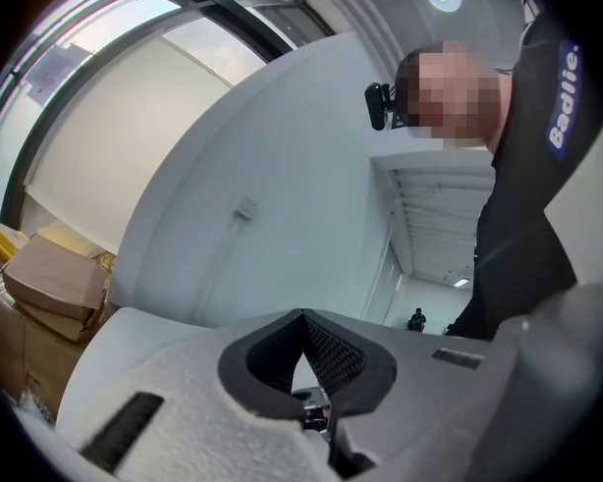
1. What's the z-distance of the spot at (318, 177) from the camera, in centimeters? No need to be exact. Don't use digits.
eighty-five centimetres
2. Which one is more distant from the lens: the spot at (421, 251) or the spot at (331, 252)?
the spot at (421, 251)
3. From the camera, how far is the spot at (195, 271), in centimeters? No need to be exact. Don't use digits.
forty-nine centimetres
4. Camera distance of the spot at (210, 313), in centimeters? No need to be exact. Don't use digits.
fifty-four centimetres
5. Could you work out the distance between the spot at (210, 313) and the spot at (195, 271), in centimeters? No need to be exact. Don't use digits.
twenty centimetres
